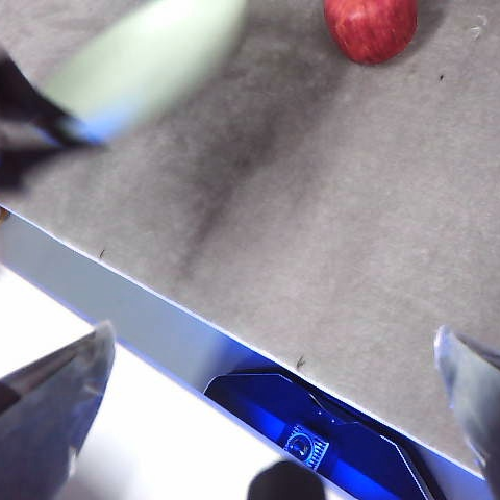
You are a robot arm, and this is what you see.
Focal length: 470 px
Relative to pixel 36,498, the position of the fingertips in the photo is higher.
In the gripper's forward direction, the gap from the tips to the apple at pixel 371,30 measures 274 mm.
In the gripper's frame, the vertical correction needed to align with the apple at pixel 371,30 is 97 mm up.
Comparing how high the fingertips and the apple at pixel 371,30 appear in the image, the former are lower.
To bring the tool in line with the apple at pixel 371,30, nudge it right.
